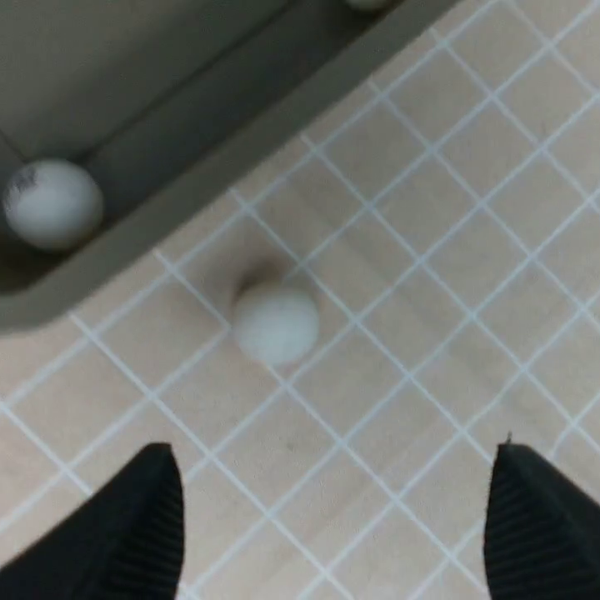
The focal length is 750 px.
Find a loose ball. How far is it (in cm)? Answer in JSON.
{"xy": [277, 322], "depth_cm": 32.3}
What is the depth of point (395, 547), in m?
0.360
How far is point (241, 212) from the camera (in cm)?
36.4
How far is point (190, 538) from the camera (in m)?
0.339
